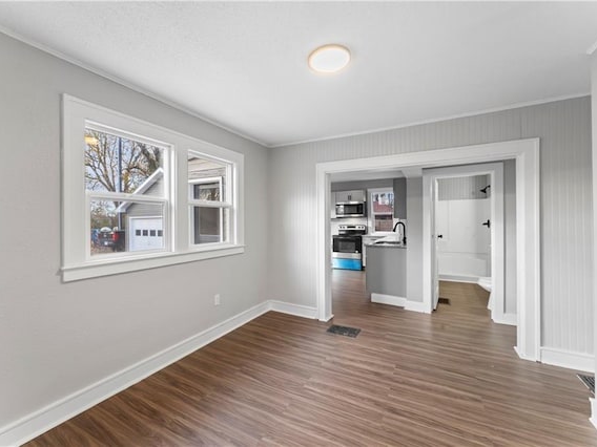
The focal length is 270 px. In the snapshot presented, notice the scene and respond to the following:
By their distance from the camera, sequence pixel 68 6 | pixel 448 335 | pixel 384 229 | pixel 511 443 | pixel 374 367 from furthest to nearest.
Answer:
pixel 384 229, pixel 448 335, pixel 374 367, pixel 511 443, pixel 68 6

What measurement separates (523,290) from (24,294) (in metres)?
4.16

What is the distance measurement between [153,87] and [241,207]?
172 centimetres

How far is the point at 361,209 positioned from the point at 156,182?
6105 millimetres

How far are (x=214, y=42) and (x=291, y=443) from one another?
2.59 meters

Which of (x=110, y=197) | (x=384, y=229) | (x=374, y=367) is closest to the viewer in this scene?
(x=110, y=197)

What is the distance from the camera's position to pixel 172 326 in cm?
264

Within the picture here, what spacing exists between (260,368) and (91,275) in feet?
5.39

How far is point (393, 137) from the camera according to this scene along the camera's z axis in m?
3.41

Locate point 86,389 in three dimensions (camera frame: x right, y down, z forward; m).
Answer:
(-1.57, 1.23, 1.93)

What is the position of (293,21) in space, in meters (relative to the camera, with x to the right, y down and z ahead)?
(-0.03, -1.17, 1.57)

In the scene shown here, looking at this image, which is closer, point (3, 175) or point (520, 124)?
point (3, 175)

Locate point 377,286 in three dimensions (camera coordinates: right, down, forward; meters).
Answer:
(1.33, 1.08, 4.72)

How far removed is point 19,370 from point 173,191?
171 cm

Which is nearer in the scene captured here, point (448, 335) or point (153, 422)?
point (153, 422)

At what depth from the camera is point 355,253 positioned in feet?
25.1

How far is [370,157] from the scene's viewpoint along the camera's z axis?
11.6ft

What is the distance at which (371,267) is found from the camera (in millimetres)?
4814

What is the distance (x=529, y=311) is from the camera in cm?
282

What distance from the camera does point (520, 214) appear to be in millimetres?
2870

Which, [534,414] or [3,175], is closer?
[3,175]

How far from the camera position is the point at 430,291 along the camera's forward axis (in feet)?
13.6

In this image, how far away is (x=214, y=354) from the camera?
2796mm
